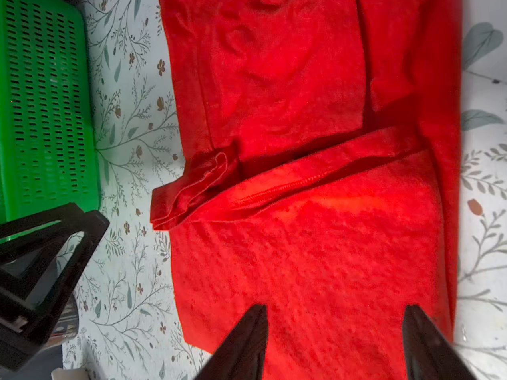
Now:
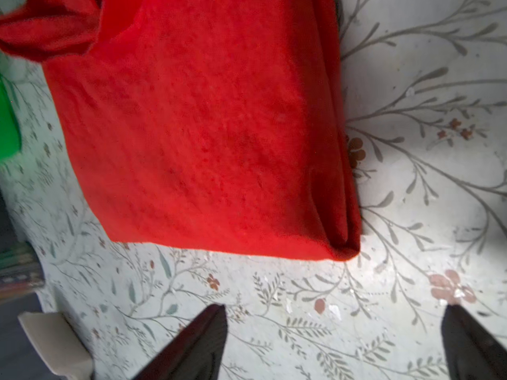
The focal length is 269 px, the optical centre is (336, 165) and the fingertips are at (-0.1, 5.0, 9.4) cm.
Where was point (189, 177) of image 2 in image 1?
[306, 351]
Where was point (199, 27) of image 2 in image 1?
[341, 244]
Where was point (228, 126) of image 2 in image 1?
[358, 333]
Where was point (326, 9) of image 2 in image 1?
[453, 277]
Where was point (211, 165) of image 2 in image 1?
[335, 356]
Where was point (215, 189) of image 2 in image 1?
[338, 378]
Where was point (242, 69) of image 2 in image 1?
[378, 297]
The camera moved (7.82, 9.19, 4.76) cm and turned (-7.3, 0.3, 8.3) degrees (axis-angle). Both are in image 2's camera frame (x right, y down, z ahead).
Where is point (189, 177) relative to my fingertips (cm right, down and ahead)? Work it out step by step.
Same point in image 1: (306, 351)
Lens distortion: small
Corrected for the turn = (306, 351) rotated by (7.3, -0.3, -8.3) degrees = (330, 307)
Parallax in x = 330 - 189 = 141 px
Pixels from centre = 330 - 336 = -6 px
Depth = (focal length * move right - pixels from centre * move ahead) / parallax = (269 * 7.82 - (-6) * 4.76) / 141 = (2103.58 - (-28.56)) / 141 = 2132.14 / 141 = 15.1 cm
Right of the camera = (x - centre x) * depth / focal length = (189 - 336) * 15.1 / 269 = -8.3 cm
Down from the camera = (y - centre y) * depth / focal length = (177 - 165) * 15.1 / 269 = 0.7 cm
From the fingertips = (right, down, depth) - fingertips = (-8.3, 0.7, 15.1) - (-0.1, 5.0, 9.4) = (-8.2, -4.3, 5.7) cm
If I closed now, would that point be between the fingertips? no
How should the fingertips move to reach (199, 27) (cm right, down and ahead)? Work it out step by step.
Same point in image 1: (341, 244)
Lens distortion: small, but non-square pixels can throw off triangulation
Depth: about 13.8 cm
Right of the camera: about -7.1 cm
Down from the camera: about -6.7 cm
From the fingertips = (right, down, depth) - fingertips = (-7.1, -6.7, 13.8) - (-0.1, 5.0, 9.4) = (-7.0, -11.7, 4.4) cm
If I closed now, would that point be between the fingertips? no
